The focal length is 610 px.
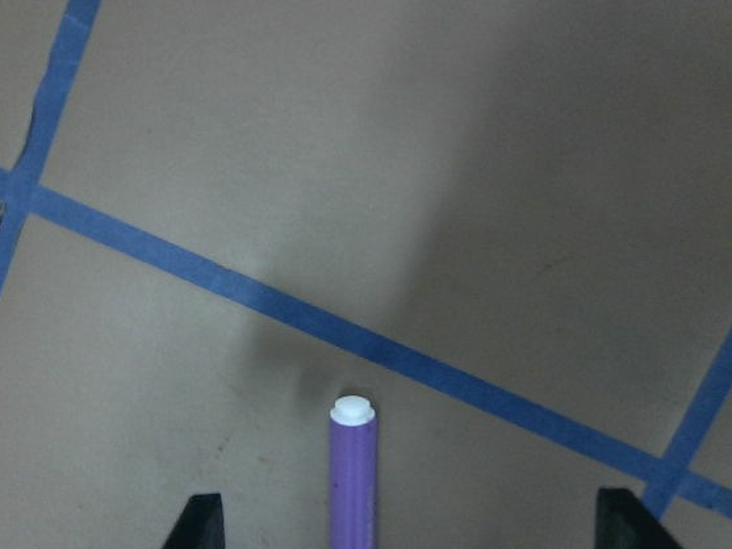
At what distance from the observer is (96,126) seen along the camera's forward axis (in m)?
0.20

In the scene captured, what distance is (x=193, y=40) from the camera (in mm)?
195

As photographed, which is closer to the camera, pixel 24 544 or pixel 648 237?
pixel 648 237

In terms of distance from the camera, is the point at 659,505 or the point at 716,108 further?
the point at 659,505

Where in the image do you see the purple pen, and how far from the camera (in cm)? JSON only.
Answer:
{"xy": [355, 507], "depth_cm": 20.5}

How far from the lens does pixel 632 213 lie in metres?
0.20

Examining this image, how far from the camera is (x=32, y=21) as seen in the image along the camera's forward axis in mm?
195

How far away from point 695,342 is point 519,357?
5.9cm

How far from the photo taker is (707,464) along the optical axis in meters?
0.21

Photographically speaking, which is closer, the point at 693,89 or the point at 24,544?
the point at 693,89

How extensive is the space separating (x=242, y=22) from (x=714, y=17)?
14.7cm

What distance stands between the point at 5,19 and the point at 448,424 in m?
0.20

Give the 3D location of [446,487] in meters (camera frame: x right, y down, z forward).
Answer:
(0.028, 0.076, 0.215)

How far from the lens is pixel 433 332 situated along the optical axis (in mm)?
207

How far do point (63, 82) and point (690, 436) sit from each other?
9.54 inches

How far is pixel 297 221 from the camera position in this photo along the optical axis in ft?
0.67

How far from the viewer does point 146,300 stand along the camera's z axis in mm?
208

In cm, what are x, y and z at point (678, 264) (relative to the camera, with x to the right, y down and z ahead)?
(10.3, -0.3, 20.2)
